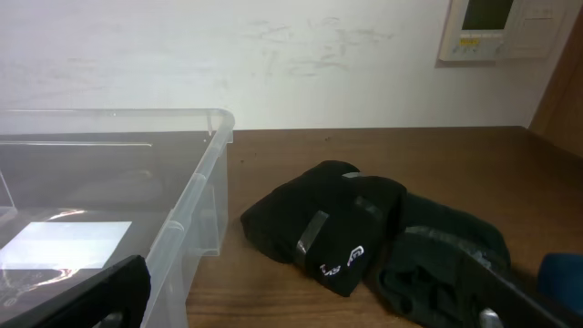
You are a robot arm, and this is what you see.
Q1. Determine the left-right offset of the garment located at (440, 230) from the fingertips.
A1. About 0.157 meters right, I think.

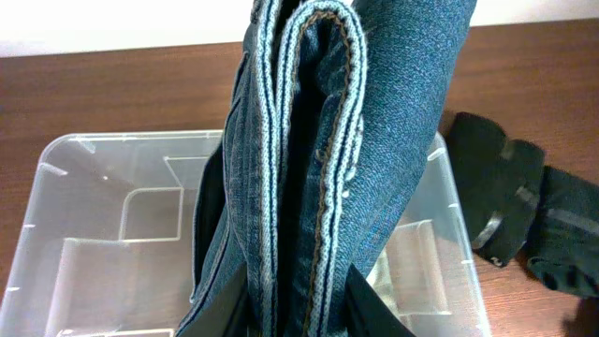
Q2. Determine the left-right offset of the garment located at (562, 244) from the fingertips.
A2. About 0.321 meters right, I think.

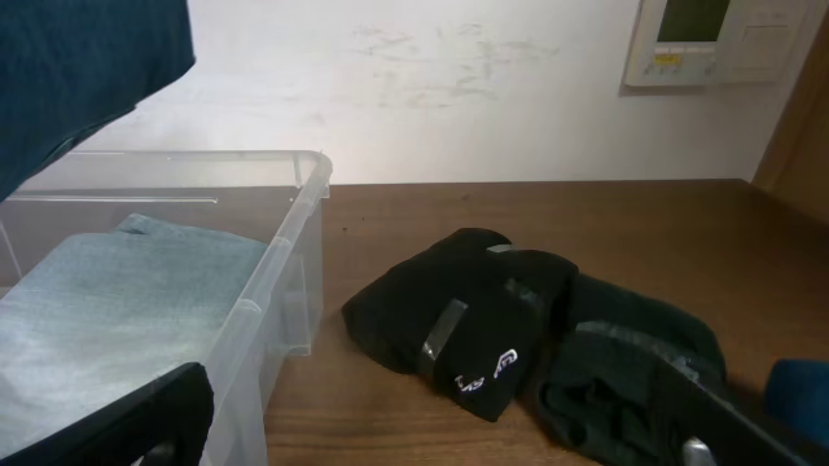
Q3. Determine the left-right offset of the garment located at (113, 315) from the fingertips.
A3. About 0.200 meters left, I think.

